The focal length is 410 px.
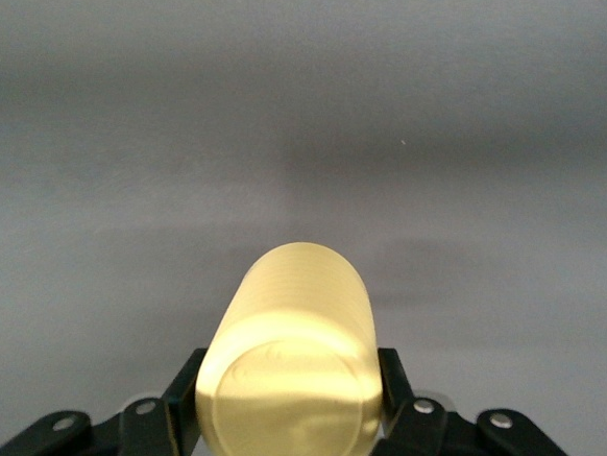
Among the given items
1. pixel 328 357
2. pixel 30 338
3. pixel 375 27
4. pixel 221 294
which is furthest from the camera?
pixel 30 338

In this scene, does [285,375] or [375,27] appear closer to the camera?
[285,375]

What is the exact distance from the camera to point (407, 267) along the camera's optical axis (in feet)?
0.982

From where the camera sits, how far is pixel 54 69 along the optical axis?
307 millimetres

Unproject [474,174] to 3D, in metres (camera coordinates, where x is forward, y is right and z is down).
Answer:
(0.286, 0.123, -0.038)

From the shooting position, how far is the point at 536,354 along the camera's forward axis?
0.978ft

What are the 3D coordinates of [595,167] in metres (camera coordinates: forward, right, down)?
(0.278, 0.206, -0.043)

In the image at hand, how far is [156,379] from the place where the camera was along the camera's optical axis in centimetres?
33.1

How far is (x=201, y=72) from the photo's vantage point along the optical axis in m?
0.297

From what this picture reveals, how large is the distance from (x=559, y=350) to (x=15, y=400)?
445 mm

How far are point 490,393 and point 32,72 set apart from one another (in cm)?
42.8

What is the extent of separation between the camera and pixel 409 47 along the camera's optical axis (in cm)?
28.0

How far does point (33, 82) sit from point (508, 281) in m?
0.387

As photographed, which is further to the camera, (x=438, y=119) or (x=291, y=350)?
(x=438, y=119)

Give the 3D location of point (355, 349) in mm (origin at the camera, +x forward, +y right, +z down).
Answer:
(126, 16, 38)

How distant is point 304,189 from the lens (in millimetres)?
300

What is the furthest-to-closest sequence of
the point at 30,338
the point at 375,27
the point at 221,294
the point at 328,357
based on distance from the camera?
the point at 30,338, the point at 221,294, the point at 375,27, the point at 328,357

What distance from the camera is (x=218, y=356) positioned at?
0.128 meters

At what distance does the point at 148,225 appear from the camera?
1.034ft

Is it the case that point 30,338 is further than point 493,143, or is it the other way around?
point 30,338

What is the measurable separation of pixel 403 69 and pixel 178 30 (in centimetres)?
16.4

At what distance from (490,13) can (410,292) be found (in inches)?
8.04

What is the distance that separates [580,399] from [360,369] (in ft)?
0.900
